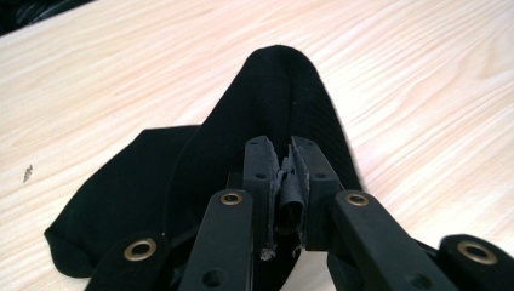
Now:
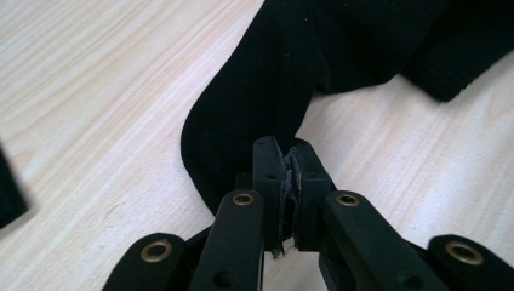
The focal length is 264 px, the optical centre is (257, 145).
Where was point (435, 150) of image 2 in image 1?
out of view
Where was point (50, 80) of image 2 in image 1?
hidden
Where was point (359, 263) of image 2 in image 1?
on the gripper
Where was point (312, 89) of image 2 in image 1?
moved
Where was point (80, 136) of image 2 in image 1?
hidden
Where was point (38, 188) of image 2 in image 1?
hidden
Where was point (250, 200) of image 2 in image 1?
on the gripper
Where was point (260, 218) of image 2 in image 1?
on the gripper
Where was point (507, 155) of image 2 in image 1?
out of view
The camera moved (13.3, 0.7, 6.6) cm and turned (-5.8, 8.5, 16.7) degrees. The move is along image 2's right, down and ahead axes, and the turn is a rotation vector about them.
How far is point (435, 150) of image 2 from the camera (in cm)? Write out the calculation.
Match in image 1: out of view, so can't triangulate
Estimated depth ≈ 12.8 cm
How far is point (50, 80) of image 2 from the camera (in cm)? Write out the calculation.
Match in image 1: hidden, so can't triangulate
Estimated depth ≈ 15.6 cm
